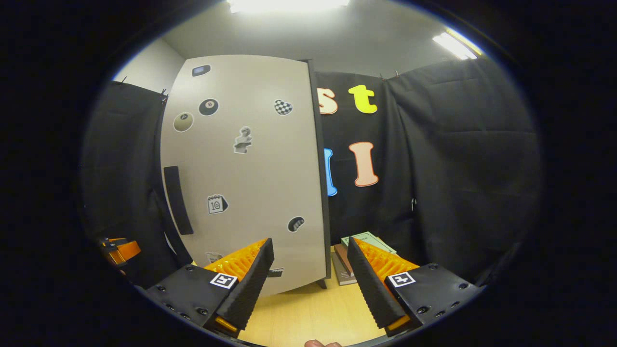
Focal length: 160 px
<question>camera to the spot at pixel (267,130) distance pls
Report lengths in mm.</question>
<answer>about 305 mm</answer>
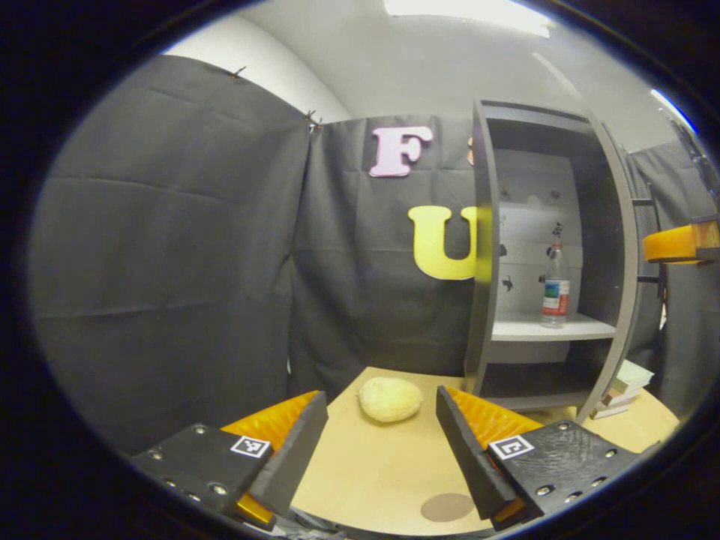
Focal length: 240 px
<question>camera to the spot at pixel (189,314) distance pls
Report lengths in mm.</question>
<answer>about 591 mm</answer>
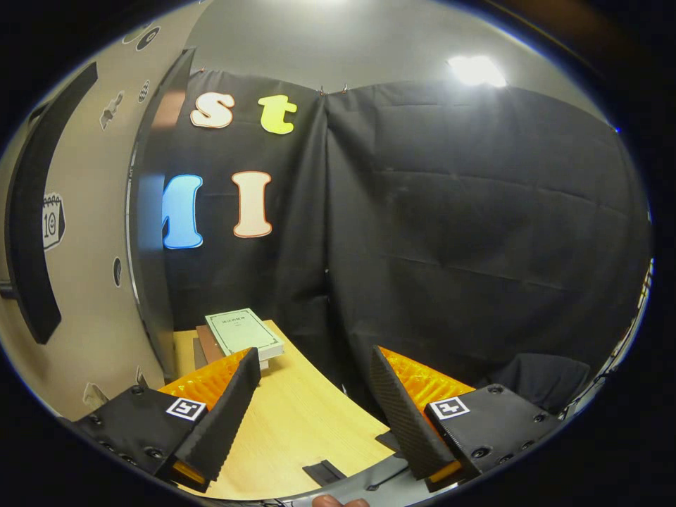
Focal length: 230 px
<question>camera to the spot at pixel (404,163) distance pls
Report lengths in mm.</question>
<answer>about 793 mm</answer>
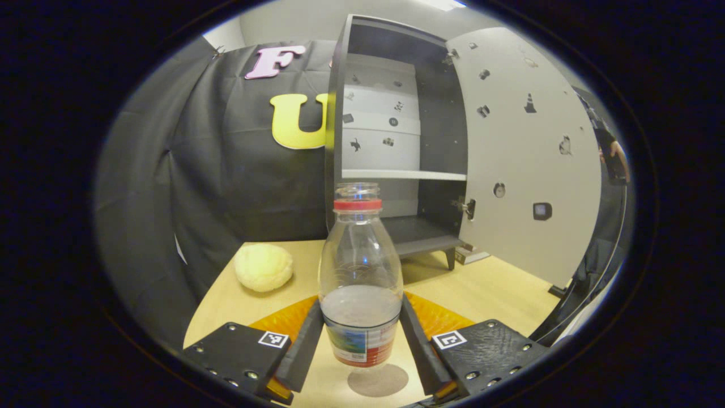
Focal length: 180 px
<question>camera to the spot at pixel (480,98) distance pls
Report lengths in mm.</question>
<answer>about 323 mm</answer>
